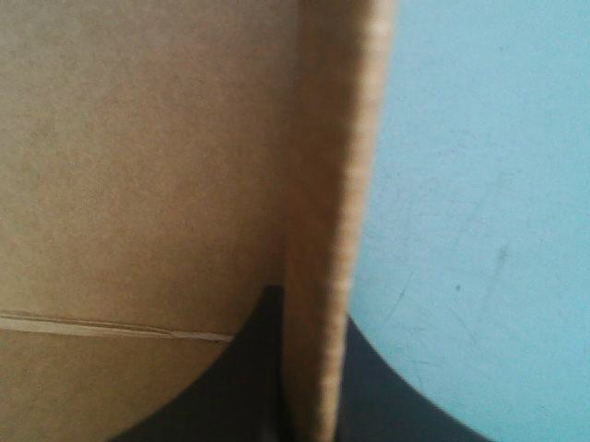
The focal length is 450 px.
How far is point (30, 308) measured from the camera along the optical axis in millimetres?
164

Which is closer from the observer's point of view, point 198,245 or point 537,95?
point 198,245

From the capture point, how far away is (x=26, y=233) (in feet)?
0.515

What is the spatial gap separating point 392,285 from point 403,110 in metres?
0.120

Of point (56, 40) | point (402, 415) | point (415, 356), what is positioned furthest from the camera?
point (415, 356)

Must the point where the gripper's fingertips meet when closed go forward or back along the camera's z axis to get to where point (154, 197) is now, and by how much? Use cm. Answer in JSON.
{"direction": "forward", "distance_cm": 3.3}

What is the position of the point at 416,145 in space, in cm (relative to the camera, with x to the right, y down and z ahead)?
(8.3, -3.7, 31.0)

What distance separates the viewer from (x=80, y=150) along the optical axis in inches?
5.87

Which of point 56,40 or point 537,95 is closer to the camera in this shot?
point 56,40

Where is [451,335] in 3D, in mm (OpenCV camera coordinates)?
(103, 89, 301)

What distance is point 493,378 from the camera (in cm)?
29.8

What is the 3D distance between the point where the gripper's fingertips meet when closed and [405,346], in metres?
0.203

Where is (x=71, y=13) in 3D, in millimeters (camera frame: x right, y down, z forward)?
(-65, -55, 135)

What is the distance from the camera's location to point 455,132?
0.311 meters

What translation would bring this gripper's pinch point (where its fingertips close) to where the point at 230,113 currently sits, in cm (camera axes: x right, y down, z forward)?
(-2.2, -6.0, 2.4)

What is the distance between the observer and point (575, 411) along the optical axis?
0.964 ft

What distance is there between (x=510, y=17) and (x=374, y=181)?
0.483ft

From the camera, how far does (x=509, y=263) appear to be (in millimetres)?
304

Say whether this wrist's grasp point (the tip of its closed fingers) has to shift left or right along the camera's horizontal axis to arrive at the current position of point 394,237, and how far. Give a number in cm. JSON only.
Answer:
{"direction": "right", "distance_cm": 6.6}

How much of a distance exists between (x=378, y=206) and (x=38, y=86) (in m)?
0.219

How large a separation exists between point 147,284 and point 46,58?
0.081m

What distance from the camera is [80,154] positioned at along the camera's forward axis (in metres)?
0.149

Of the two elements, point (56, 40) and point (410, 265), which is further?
point (410, 265)

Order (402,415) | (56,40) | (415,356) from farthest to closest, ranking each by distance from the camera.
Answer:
(415,356)
(56,40)
(402,415)

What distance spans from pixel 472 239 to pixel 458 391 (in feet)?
0.324

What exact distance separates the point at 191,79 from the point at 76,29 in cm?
3.6

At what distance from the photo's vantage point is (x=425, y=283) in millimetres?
303
